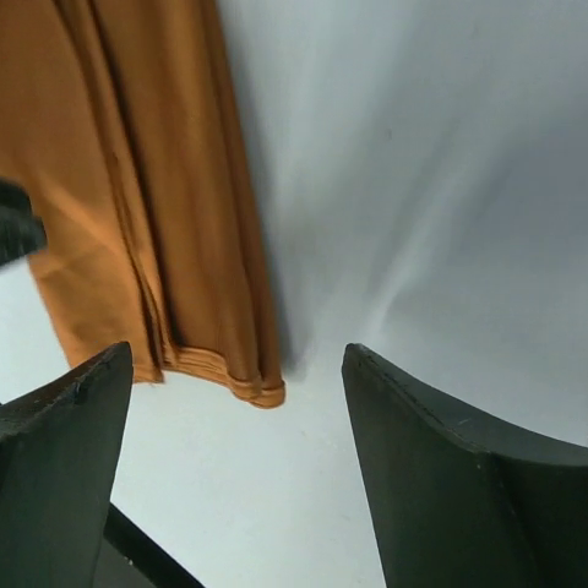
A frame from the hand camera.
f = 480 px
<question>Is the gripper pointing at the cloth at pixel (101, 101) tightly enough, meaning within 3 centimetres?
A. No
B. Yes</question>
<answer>A</answer>
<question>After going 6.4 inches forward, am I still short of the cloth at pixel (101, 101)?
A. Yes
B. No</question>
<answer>B</answer>
